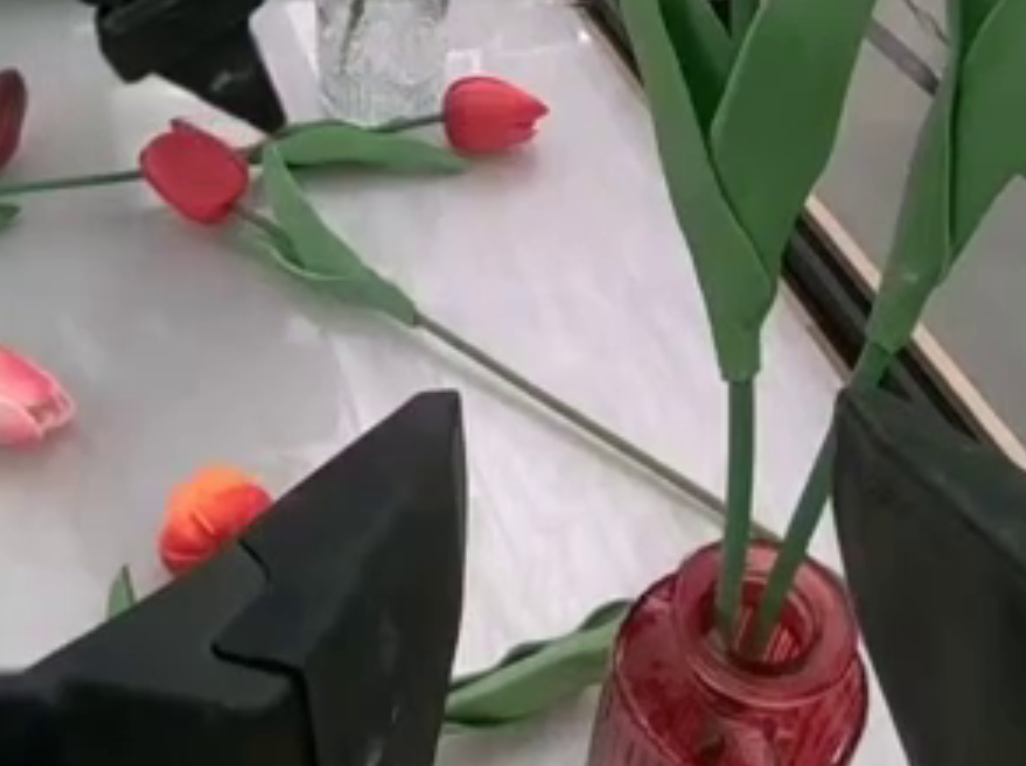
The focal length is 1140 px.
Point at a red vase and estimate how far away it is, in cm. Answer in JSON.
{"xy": [712, 732], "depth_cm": 20.4}
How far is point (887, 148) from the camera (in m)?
2.201
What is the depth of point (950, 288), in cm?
187.5
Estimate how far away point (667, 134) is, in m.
0.156
